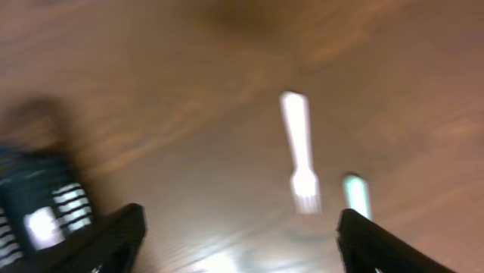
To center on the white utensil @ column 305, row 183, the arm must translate right.
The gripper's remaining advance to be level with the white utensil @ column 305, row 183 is 0.202 m.
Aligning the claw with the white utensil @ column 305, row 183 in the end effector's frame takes 0.086 m right and 0.124 m down.
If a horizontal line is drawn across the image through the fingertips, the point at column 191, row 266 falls below it.
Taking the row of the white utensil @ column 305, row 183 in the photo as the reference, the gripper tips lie below it.
